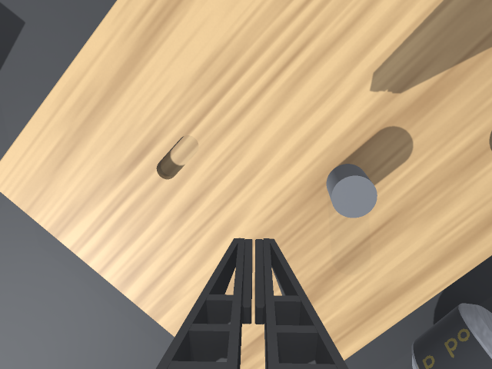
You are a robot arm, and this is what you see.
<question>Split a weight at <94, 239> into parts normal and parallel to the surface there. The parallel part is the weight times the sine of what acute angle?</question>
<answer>0°</answer>
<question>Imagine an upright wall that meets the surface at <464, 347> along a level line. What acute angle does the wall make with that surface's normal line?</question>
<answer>85°</answer>
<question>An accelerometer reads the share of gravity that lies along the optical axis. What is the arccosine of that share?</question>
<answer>18°</answer>
